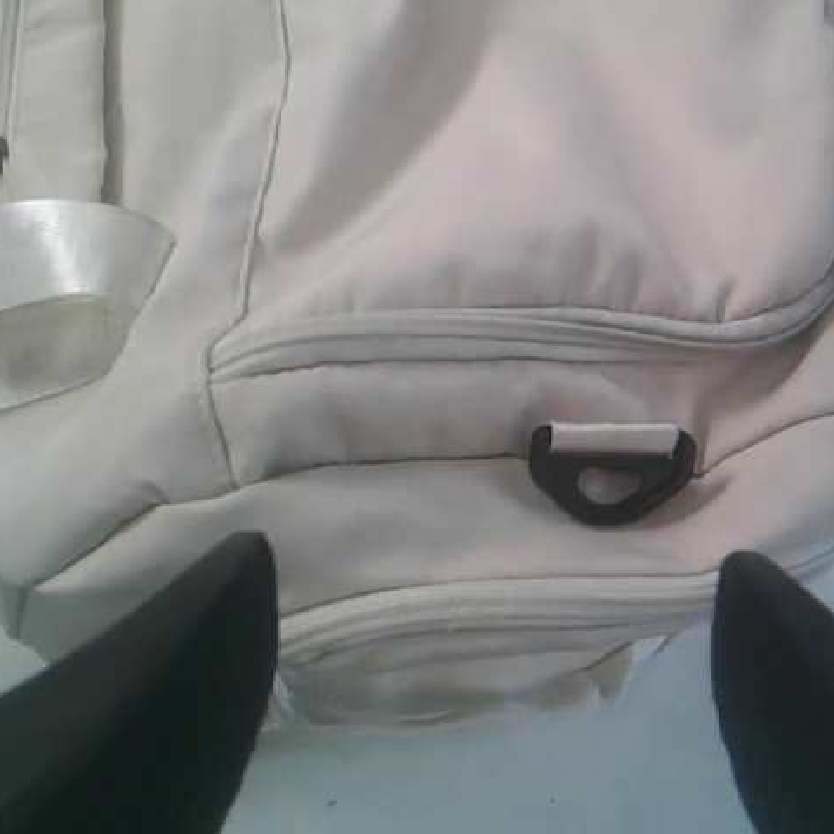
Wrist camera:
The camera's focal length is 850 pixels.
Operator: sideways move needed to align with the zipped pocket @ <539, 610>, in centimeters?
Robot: right: 1.2cm
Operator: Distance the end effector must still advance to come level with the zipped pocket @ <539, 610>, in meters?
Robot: 0.103m
